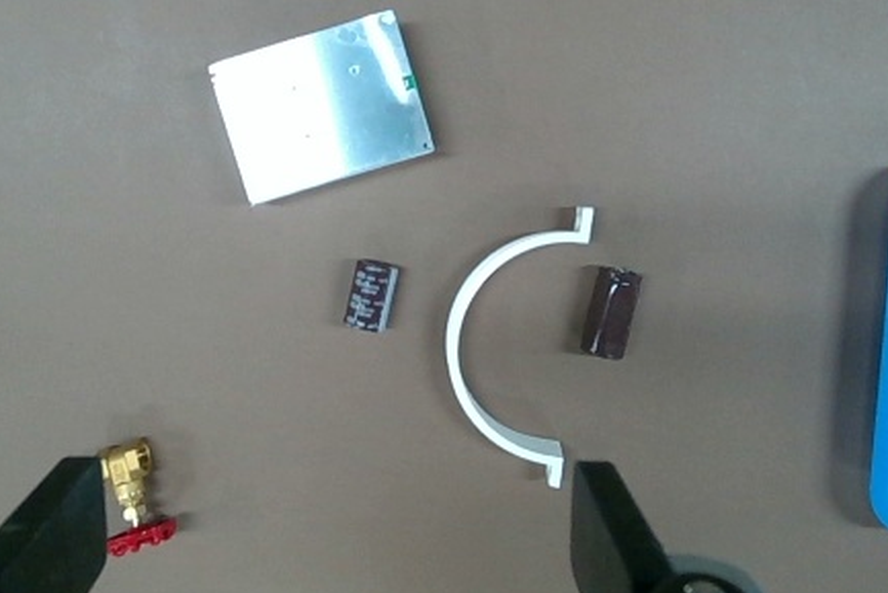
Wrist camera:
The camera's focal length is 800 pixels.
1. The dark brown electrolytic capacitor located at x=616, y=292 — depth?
54.5 centimeters
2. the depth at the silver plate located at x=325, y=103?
53.1 centimeters
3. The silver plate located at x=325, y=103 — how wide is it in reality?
12.9 centimeters
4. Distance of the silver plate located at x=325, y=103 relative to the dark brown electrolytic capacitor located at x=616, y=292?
23.6 centimeters
